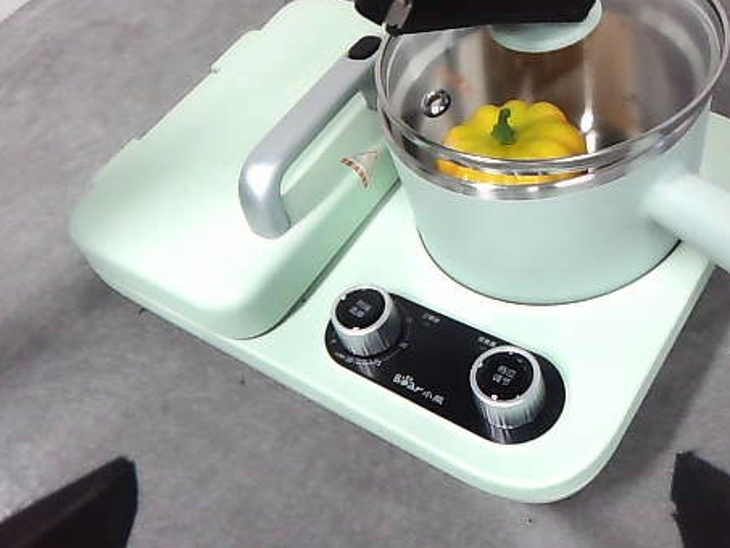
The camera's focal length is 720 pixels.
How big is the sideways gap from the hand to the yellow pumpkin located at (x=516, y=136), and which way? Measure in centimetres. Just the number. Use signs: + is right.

+5.8

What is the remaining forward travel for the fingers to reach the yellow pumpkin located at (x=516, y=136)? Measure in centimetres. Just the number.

27.6

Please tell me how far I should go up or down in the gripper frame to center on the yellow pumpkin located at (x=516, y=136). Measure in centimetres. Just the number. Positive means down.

-1.8

